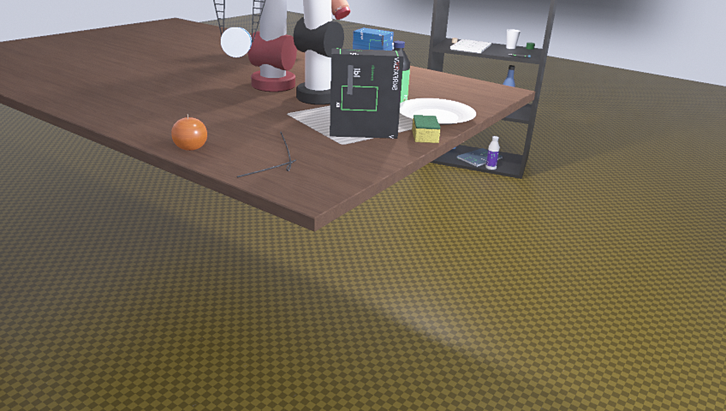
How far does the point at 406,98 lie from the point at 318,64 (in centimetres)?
25.9

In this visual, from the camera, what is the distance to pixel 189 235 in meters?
2.342

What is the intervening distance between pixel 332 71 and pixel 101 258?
1.334m

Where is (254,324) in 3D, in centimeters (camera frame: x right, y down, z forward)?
(-34.7, 38.0, 187.2)

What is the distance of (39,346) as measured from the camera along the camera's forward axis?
173.7 cm

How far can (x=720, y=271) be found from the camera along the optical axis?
2.283 metres

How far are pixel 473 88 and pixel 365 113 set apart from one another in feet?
1.950

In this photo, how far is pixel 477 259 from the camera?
2.277 meters

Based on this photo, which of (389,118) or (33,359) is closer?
(389,118)

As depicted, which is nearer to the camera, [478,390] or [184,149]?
[184,149]

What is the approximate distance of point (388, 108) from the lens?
1371 millimetres

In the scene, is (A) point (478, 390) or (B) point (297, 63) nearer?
(A) point (478, 390)

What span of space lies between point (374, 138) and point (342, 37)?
1.196 feet

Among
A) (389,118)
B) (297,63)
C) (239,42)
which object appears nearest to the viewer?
(239,42)

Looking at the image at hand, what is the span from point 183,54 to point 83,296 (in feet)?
2.956

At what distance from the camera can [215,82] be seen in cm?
176.9

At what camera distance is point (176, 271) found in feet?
6.950

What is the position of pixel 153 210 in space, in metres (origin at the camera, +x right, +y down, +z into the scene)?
(-0.904, 0.020, 2.520)

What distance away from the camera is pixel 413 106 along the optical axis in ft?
5.268

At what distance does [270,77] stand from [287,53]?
0.087m

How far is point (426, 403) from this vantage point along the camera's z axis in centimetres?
160.2

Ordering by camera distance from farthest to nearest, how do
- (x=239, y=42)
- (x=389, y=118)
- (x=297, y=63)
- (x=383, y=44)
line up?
(x=297, y=63), (x=383, y=44), (x=389, y=118), (x=239, y=42)

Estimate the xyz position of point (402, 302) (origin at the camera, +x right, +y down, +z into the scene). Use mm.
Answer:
(137, 334, 2008)
